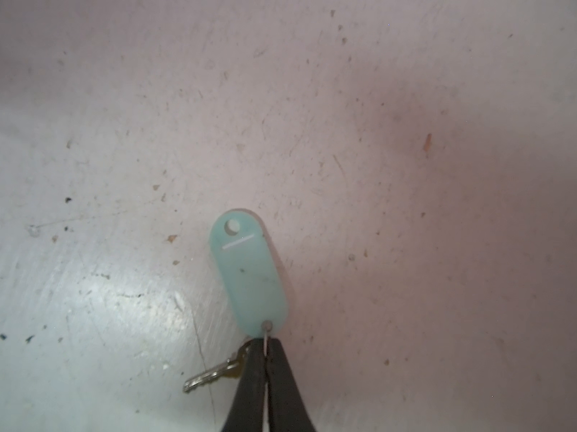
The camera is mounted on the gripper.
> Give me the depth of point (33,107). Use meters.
Roughly 0.085 meters
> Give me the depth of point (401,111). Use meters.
Roughly 0.107 meters
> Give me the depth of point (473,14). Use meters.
Roughly 0.111 meters
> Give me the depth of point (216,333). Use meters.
Roughly 0.099 meters
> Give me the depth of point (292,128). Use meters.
Roughly 0.101 meters
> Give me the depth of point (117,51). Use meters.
Roughly 0.090 meters
